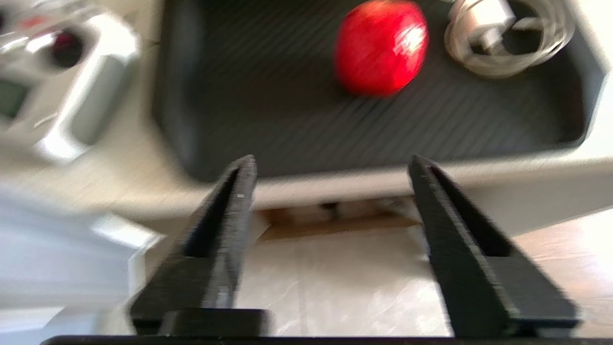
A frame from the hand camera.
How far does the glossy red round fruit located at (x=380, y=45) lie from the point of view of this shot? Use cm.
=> 27.1 centimetres
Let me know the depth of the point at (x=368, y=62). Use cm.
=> 28.2 centimetres
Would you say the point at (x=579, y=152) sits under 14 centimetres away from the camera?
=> No
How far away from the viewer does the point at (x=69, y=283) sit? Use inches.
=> 9.8 inches
